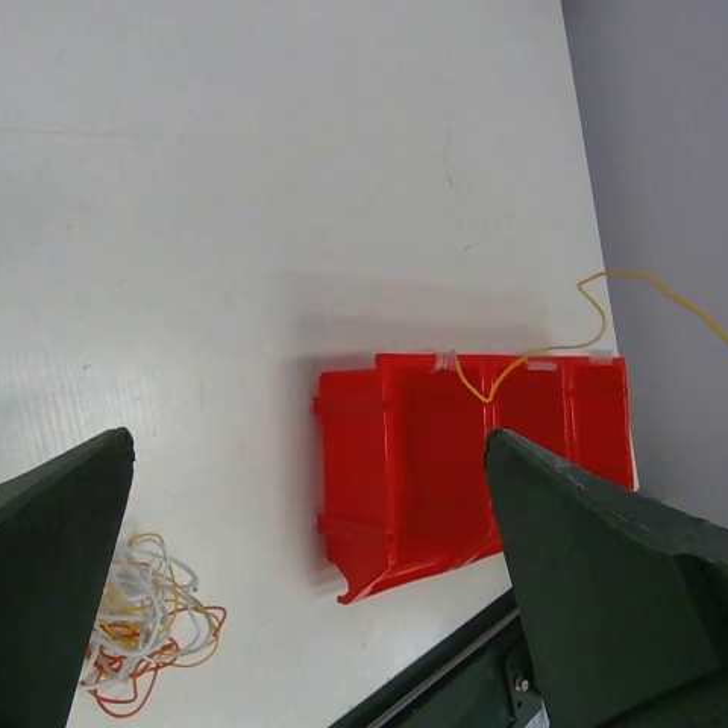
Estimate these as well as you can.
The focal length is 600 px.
<question>fingertips to the red tray located at <436, 511> under 57 centimetres?</question>
<answer>Yes</answer>
